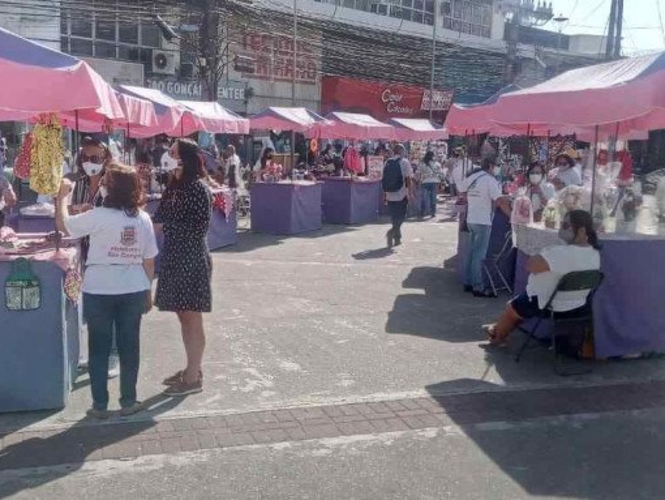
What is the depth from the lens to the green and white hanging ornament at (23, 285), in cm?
499.6
